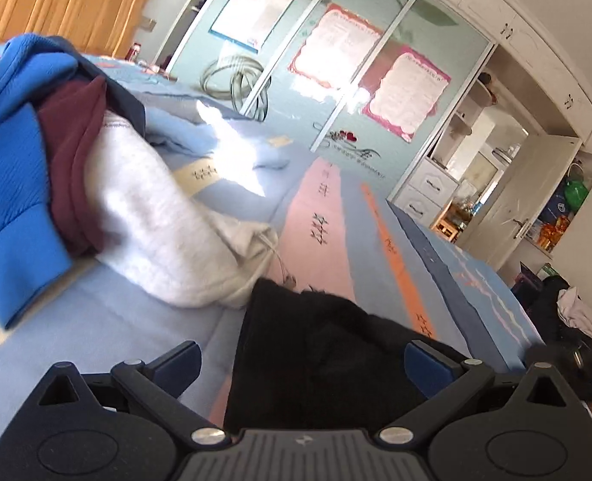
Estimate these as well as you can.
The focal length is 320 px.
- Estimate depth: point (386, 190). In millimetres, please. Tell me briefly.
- Its depth is about 2341 mm.
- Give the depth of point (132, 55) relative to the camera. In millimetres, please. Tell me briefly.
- Around 1396 mm.
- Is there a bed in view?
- Yes
